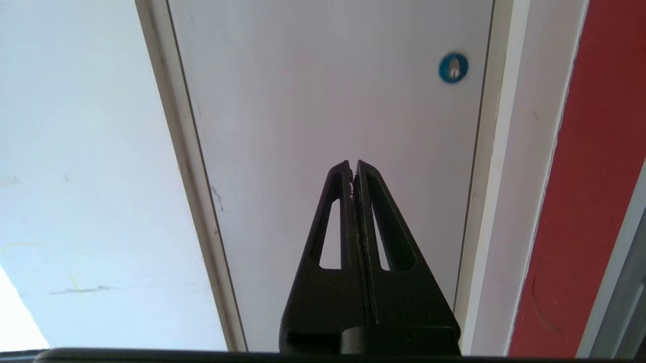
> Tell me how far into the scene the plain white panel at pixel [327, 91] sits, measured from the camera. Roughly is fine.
557 millimeters
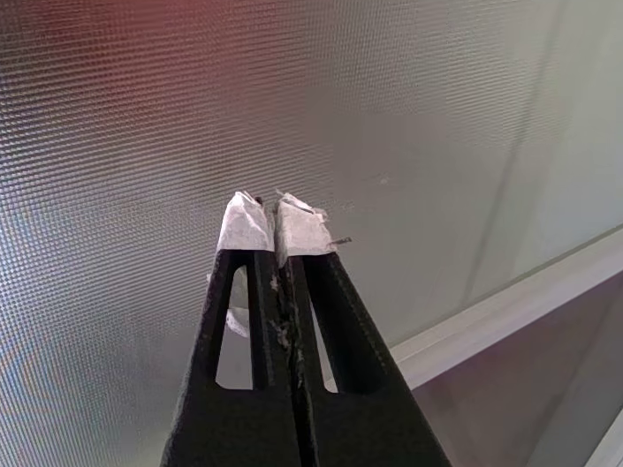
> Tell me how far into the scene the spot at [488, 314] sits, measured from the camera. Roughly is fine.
463 millimeters
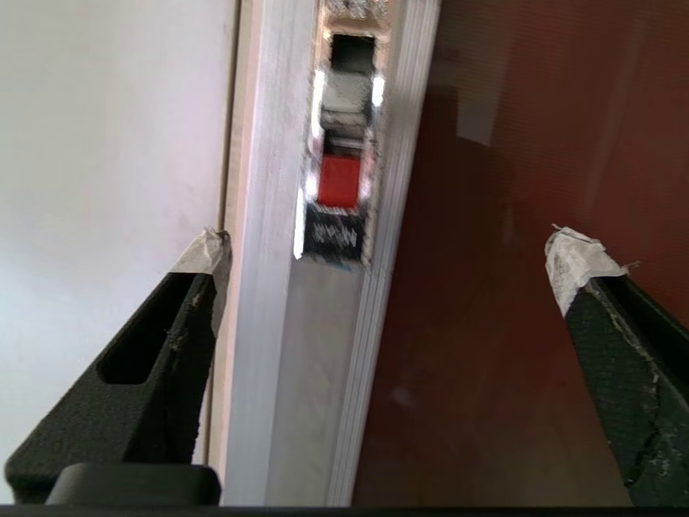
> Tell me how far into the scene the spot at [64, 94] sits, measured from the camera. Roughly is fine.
433 millimeters
